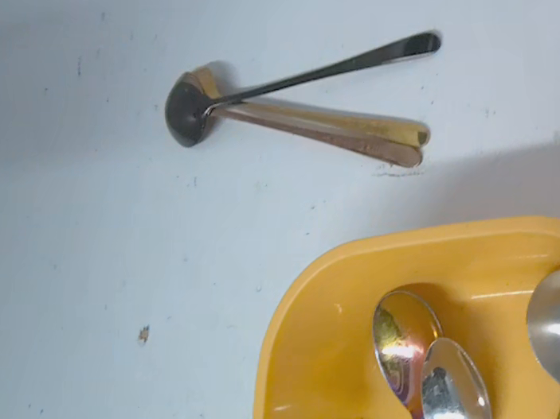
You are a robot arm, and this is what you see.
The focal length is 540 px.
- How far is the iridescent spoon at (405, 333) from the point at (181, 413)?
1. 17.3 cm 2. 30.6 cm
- 1
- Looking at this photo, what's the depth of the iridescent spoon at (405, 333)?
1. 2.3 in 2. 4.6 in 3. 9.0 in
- 3
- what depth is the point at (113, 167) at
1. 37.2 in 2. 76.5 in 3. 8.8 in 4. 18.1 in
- 4
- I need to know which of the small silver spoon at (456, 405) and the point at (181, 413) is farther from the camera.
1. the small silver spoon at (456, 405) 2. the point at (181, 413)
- 2
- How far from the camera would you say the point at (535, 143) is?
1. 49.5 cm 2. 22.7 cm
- 2
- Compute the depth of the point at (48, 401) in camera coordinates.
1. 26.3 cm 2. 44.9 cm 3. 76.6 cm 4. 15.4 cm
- 2
